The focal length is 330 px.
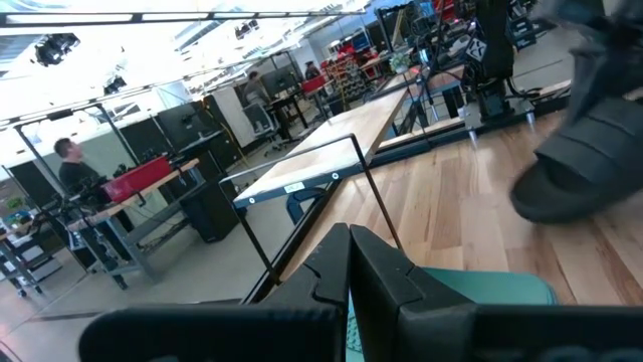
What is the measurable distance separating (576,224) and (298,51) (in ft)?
13.676

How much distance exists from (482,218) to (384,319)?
0.409 metres

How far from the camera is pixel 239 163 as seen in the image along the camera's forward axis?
3.793m

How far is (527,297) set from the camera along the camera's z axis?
0.259 m

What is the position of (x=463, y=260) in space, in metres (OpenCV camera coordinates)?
(0.160, 0.087, 0.371)

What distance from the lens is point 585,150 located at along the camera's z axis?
31.6 centimetres

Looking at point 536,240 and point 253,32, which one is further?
point 253,32

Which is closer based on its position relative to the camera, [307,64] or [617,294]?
[617,294]

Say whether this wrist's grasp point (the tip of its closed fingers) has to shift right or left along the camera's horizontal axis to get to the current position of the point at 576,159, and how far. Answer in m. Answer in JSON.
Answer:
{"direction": "right", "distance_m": 0.240}

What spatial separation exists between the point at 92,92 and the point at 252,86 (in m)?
1.791

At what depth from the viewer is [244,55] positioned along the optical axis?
4.122 meters

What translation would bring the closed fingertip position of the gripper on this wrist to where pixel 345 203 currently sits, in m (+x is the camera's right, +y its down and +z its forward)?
(0.034, 0.021, 0.578)

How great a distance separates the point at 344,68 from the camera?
153.69 inches

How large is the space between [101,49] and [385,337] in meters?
4.641

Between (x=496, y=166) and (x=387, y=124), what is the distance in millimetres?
201

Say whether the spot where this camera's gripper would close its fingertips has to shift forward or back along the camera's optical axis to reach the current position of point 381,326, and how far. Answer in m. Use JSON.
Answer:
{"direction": "back", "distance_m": 0.040}

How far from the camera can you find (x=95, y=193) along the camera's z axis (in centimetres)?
294.9

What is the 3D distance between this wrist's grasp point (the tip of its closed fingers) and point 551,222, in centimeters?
32.6

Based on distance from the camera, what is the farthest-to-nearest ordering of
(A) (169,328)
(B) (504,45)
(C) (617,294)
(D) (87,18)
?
(D) (87,18), (B) (504,45), (C) (617,294), (A) (169,328)

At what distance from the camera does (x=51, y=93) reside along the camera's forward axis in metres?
3.523

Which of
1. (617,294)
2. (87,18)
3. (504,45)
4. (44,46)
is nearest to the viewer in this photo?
(617,294)

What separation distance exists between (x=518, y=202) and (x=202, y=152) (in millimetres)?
3457

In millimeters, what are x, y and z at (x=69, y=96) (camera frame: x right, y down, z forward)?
(-2831, -984, 3585)

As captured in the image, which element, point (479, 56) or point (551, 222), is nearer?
point (551, 222)

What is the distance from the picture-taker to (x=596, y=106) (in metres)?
0.326

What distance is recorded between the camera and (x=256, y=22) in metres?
4.084

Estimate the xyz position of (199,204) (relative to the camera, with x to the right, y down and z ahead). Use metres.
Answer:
(-1.257, 0.203, 3.279)
